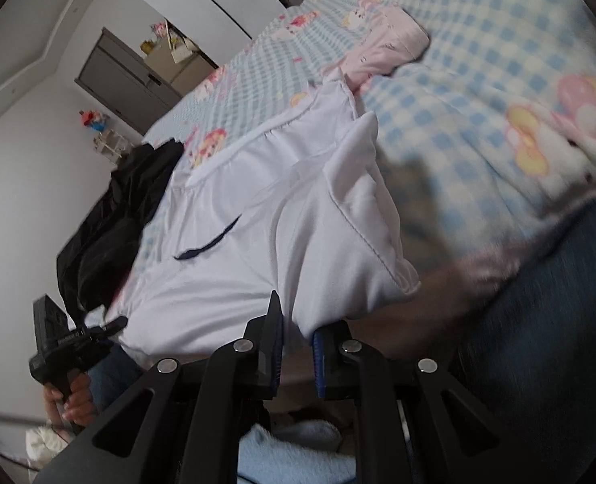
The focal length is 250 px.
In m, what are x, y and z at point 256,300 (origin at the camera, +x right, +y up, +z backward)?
(-0.031, -0.043, -0.178)

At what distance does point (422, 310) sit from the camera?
0.152 meters

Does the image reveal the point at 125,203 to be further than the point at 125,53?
No

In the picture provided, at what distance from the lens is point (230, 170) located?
35.8cm

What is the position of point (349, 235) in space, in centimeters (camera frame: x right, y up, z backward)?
(2.0, 0.2, -9.6)

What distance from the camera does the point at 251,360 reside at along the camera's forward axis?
0.258ft

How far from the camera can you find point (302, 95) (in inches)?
14.42

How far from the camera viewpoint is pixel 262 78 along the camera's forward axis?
1.803ft

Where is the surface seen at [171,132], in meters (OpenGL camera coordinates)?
(-0.671, 0.574, -1.094)

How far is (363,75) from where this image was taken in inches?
10.53

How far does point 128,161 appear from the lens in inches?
25.33

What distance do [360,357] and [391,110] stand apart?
0.210 meters

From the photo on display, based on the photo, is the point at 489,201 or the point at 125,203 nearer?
the point at 489,201

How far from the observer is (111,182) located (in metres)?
0.640

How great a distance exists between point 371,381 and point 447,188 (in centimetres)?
13.9

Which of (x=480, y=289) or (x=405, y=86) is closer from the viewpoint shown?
(x=480, y=289)

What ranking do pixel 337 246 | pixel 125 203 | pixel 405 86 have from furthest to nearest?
1. pixel 125 203
2. pixel 405 86
3. pixel 337 246

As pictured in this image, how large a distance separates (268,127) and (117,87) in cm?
316.0

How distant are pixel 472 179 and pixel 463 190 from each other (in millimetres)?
11

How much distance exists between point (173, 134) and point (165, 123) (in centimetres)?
33.8

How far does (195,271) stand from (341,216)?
0.205 metres

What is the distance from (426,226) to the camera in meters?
0.152

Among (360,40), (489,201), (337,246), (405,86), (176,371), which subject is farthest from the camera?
(360,40)
